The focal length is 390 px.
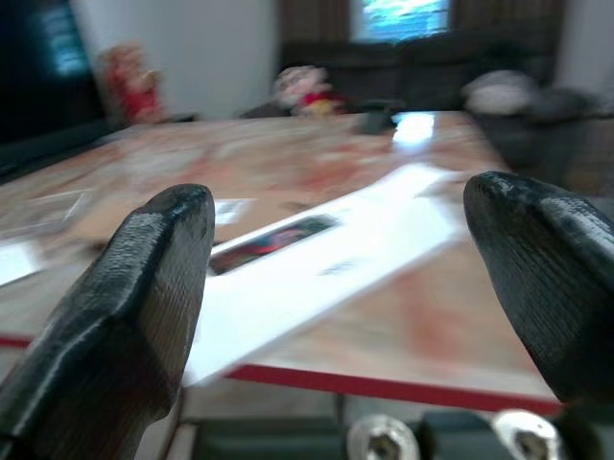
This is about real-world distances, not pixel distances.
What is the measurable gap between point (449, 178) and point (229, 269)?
353 millimetres

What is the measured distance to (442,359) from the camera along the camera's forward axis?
10.35 inches

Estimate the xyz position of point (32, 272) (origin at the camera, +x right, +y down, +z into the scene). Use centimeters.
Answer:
(-29.4, 5.4, 42.3)

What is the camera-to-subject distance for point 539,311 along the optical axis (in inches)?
2.77

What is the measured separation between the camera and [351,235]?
428 millimetres

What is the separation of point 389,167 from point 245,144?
0.38m

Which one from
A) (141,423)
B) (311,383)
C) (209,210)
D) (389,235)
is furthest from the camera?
(389,235)

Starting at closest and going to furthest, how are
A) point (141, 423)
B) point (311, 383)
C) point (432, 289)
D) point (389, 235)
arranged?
point (141, 423) → point (311, 383) → point (432, 289) → point (389, 235)

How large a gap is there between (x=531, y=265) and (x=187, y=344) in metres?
0.07

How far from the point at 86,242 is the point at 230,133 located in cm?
58.1

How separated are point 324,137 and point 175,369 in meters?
0.83

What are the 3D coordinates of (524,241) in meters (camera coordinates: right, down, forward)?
(0.041, 0.003, 0.073)

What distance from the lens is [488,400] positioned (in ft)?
0.77

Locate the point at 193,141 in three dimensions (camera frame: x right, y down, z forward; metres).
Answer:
(-0.270, -0.201, 0.957)

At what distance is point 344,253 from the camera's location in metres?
0.40

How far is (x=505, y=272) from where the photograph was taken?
0.08 metres

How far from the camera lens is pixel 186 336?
0.08 m

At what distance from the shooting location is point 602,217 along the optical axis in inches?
2.60

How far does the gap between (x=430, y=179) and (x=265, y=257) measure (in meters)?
0.29

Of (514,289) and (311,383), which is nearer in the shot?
(514,289)

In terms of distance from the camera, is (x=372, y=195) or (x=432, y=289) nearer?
(x=432, y=289)

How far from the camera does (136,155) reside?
89.4cm

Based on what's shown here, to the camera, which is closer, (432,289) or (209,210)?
(209,210)
